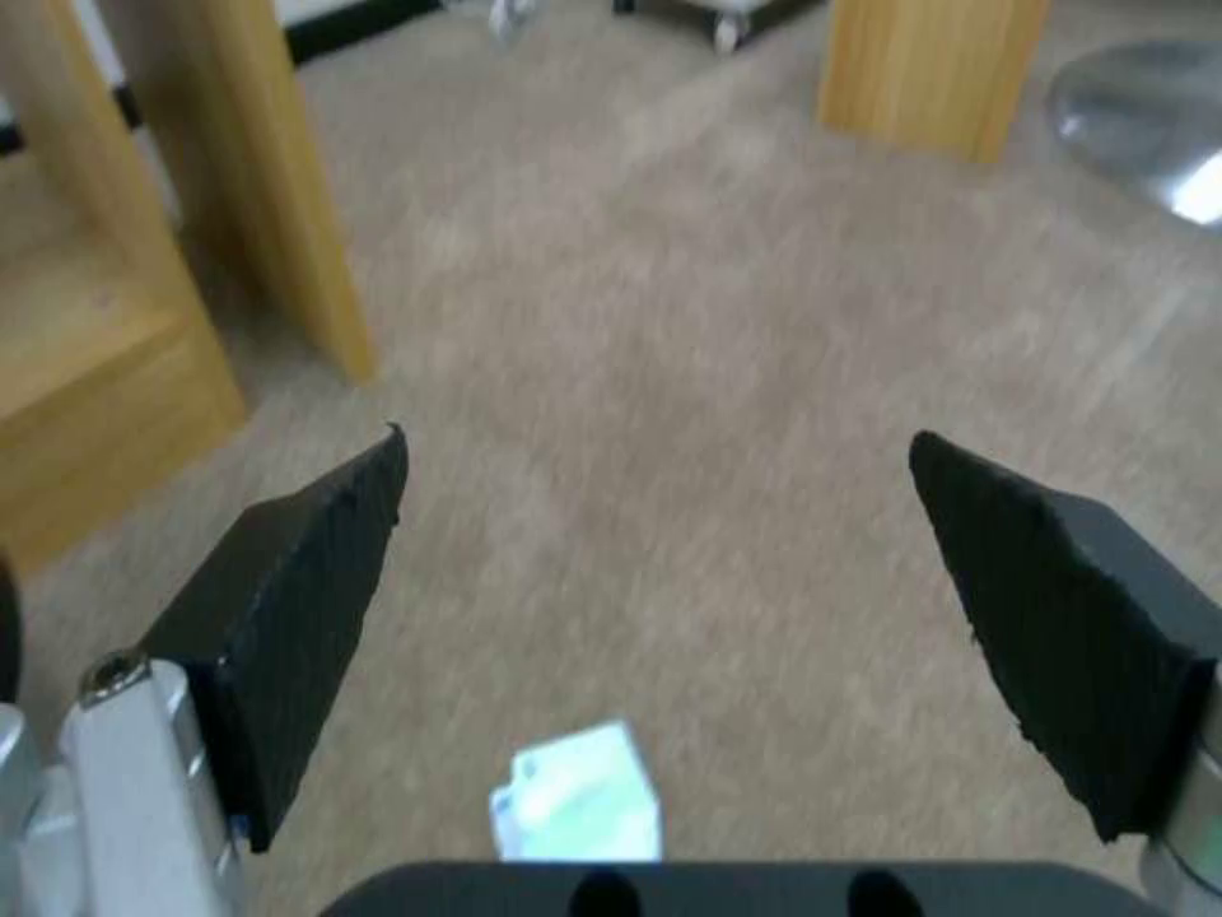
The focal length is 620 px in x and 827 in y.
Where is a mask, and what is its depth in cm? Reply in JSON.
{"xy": [581, 801], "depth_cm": 32.5}
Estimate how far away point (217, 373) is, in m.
0.514
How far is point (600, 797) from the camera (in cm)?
33.0
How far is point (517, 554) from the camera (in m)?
0.456
